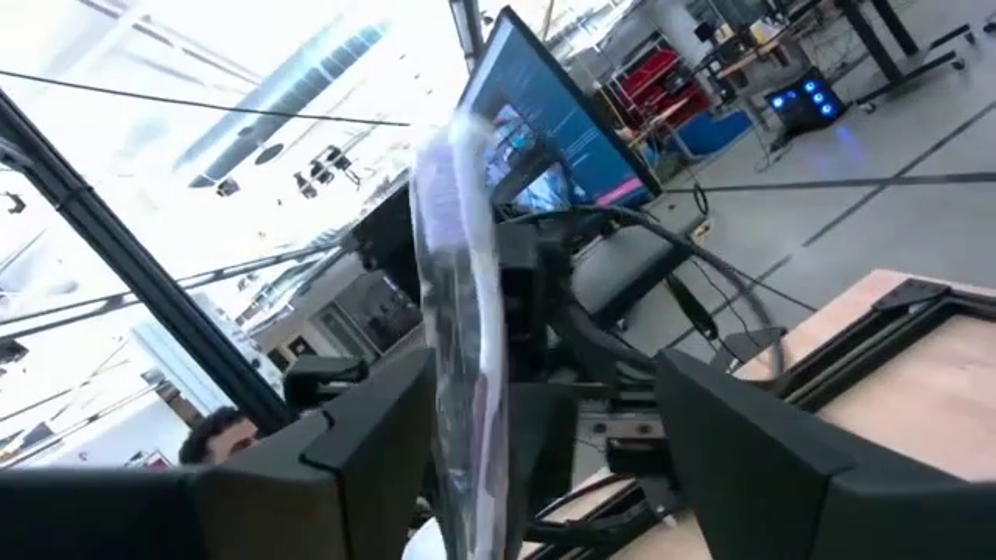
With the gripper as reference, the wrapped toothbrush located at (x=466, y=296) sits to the left.
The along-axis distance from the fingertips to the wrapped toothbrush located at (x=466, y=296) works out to 0.027 meters.
